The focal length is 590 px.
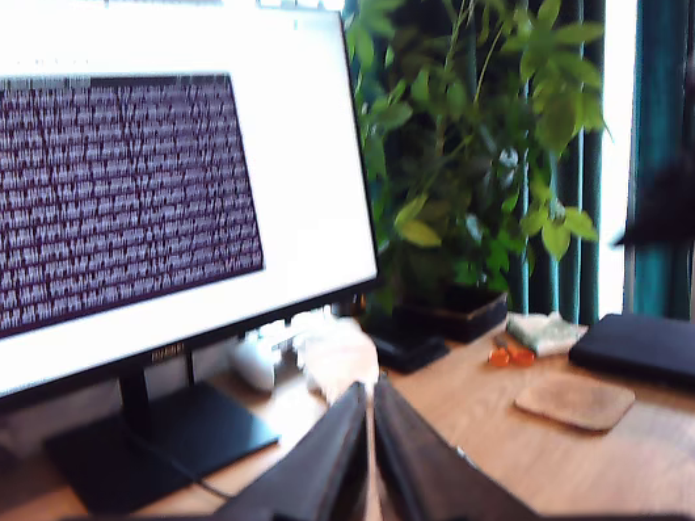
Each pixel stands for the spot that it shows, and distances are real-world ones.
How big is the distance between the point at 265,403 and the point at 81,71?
39.6cm

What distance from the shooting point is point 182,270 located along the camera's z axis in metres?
0.55

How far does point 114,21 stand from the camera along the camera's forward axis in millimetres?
503

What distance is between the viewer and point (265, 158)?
23.58 inches

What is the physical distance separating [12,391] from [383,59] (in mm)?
651

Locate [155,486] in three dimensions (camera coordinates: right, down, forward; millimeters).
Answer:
(-172, 203, 533)

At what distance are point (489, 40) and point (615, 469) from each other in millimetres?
648

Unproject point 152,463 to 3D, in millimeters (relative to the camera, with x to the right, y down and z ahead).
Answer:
(-186, 195, 567)

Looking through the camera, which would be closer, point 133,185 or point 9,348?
point 9,348

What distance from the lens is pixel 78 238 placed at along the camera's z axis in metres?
0.49

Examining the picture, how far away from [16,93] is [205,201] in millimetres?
171

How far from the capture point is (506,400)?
652mm

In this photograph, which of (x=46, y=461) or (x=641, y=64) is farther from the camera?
(x=641, y=64)

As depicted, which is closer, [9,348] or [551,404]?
[9,348]

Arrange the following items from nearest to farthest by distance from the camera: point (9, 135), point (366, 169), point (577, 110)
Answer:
1. point (9, 135)
2. point (366, 169)
3. point (577, 110)

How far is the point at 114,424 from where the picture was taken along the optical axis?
0.65 metres

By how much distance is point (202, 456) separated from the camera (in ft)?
1.89

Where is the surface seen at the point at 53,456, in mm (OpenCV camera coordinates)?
(-291, 194, 590)

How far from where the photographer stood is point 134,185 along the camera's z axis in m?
0.52

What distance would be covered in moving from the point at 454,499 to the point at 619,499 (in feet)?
1.57

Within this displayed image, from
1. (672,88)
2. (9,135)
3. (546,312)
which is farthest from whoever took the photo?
(672,88)

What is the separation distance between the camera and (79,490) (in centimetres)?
53.2
